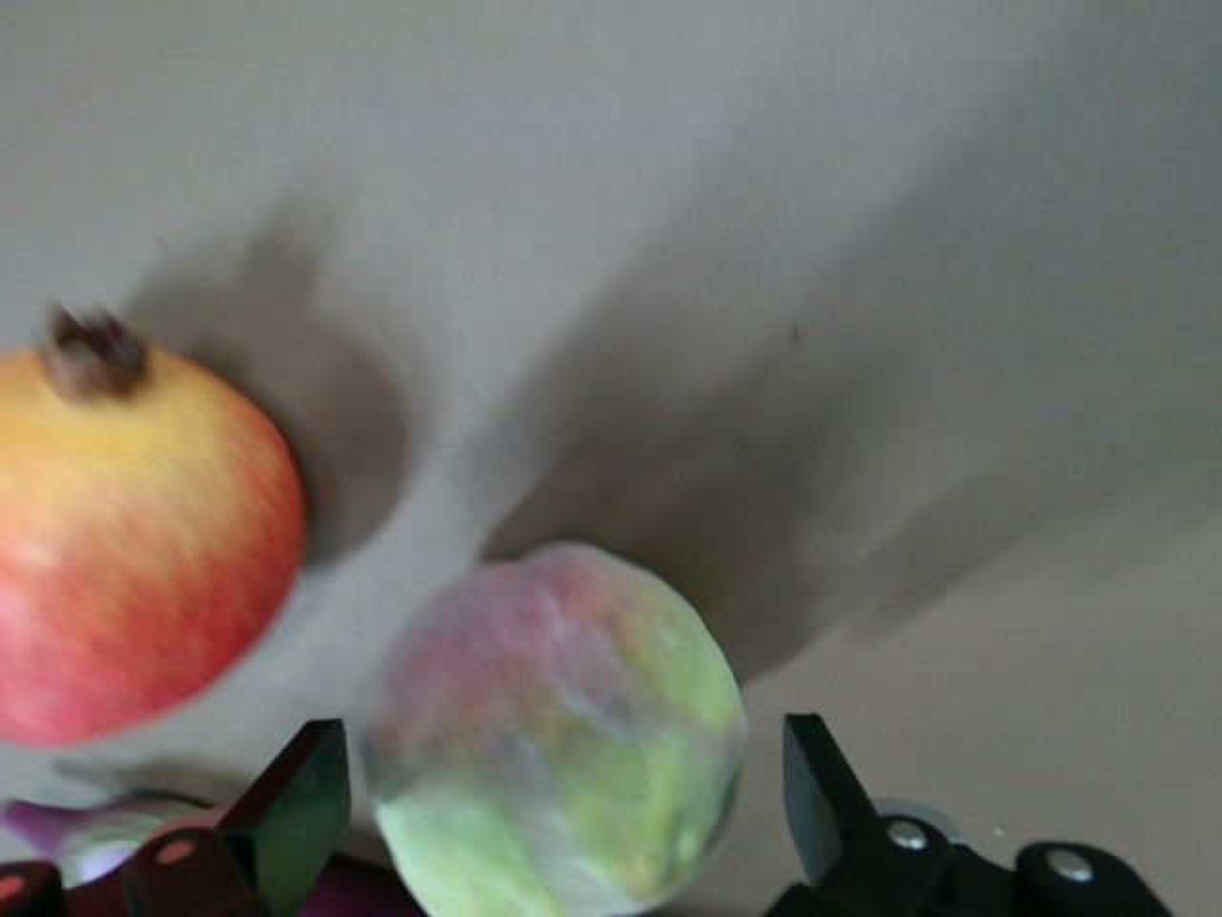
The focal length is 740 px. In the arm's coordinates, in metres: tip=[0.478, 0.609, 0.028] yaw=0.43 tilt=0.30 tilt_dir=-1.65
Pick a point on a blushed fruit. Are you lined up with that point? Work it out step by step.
Blushed fruit: pixel (558, 726)
Where the gripper would land: (567, 730)
Gap right in the image ~ 0.004 m
Gap up in the image ~ 0.027 m
Image right, in the arm's axes = (cos(yaw), sin(yaw)) = (cos(0.43), sin(0.43)) = (0.909, 0.417)
Image up, in the arm's axes = (-sin(yaw), cos(yaw)) = (-0.417, 0.909)
Move = gap right * image right + gap up * image up = 0.004 * (0.909, 0.417) + 0.027 * (-0.417, 0.909) = (-0.008, 0.026) m
New position = tip + move = (0.478, 0.609) + (-0.008, 0.026) = (0.470, 0.635) m
Distance to move = sqrt((-0.008)**2 + 0.026**2) = 0.027 m
Lined up (within 0.02 m)? 0.027 >= 0.02, so no
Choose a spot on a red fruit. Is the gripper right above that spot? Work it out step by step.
Red fruit: pixel (134, 545)
Where the gripper would land: (567, 730)
Gap right in the image ~ -0.066 m
Gap up in the image ~ 0.059 m
Image right, in the arm's axes = (cos(yaw), sin(yaw)) = (cos(0.43), sin(0.43)) = (0.909, 0.417)
Image up, in the arm's axes = (-sin(yaw), cos(yaw)) = (-0.417, 0.909)
Move = gap right * image right + gap up * image up = -0.066 * (0.909, 0.417) + 0.059 * (-0.417, 0.909) = (-0.085, 0.026) m
New position = tip + move = (0.478, 0.609) + (-0.085, 0.026) = (0.393, 0.635) m
Distance to move = sqrt((-0.085)**2 + 0.026**2) = 0.089 m
Lined up (within 0.02 m)? 0.089 >= 0.02, so no
